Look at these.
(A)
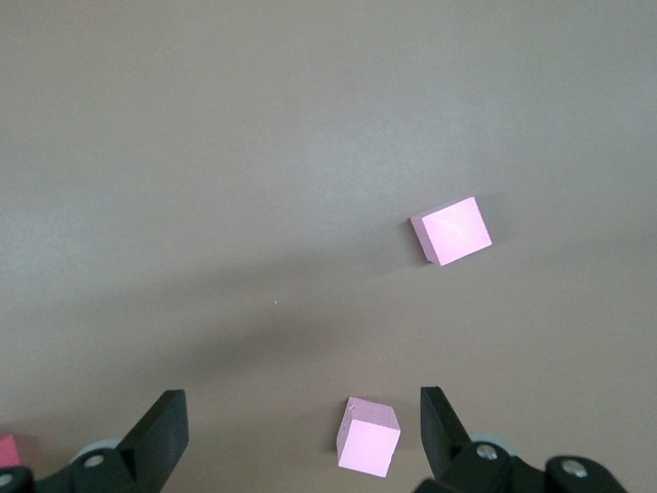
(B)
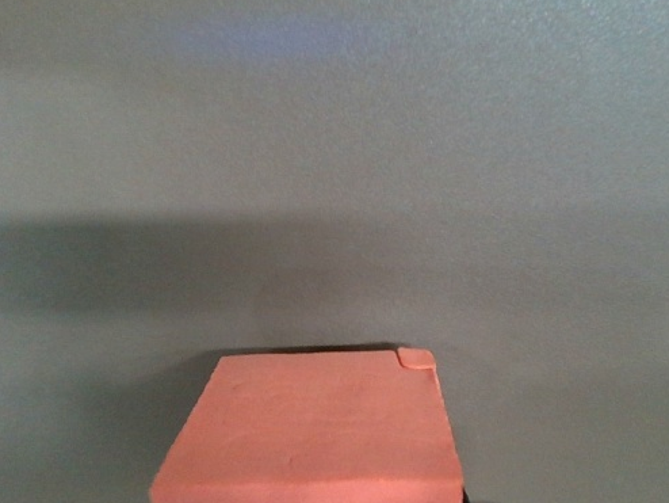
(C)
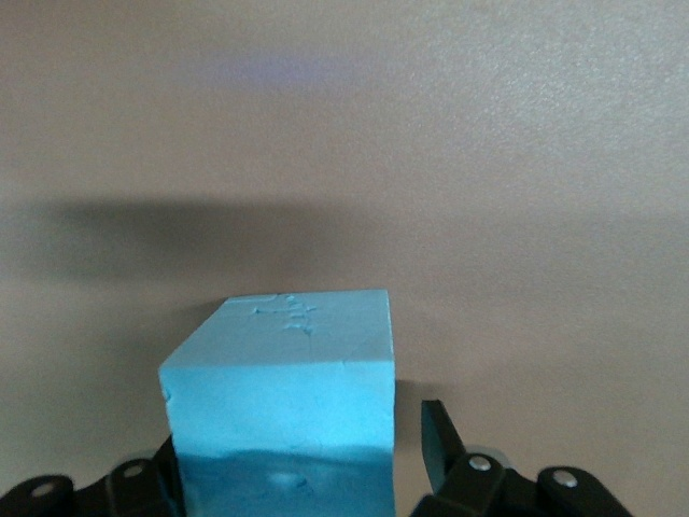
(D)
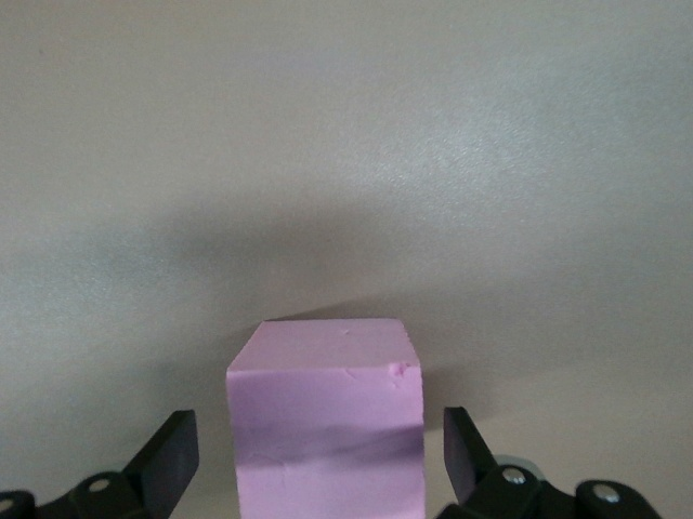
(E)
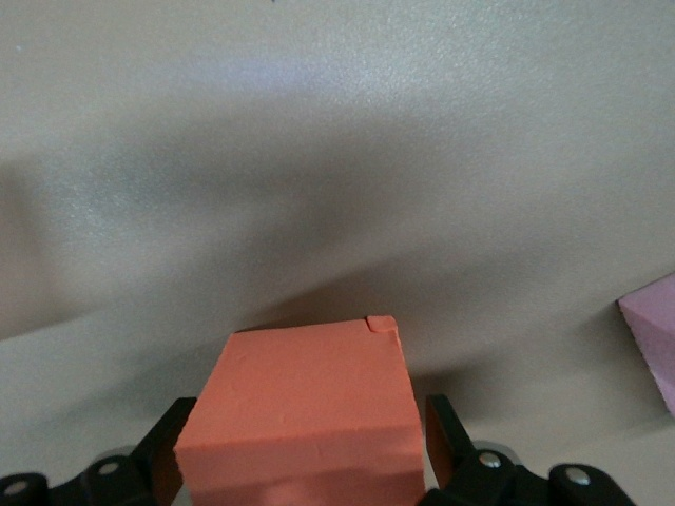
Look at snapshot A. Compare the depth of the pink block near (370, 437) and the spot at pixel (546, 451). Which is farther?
The spot at pixel (546, 451).
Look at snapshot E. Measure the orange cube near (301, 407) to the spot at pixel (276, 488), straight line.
2.0cm.
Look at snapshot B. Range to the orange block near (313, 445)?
11.0cm.
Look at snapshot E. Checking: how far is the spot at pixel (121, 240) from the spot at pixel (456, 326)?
12.4cm.
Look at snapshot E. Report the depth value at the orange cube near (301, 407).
10.7cm.
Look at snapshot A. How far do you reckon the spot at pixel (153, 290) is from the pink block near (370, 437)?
32.0cm.
